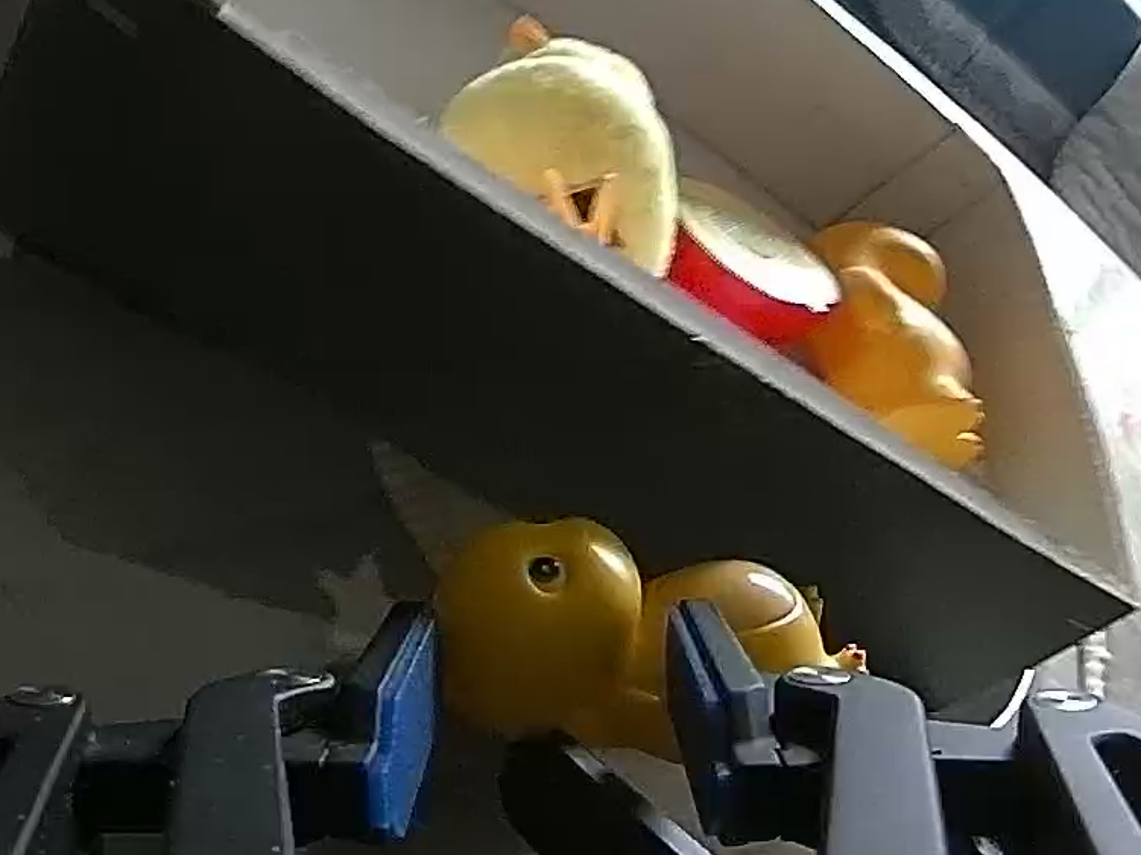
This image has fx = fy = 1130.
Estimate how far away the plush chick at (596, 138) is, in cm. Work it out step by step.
Real span ~ 4.8 cm
Opposite edges: (491, 70), (677, 191)
Apparent span = sqrt((677 - 491)**2 + (191 - 70)**2) = 222 px
Distance = focal length * real span / apparent span = 1130 * 4.8 / 222 = 24.4 cm
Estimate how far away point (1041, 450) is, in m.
0.302
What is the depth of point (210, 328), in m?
0.205
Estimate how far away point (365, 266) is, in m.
0.187
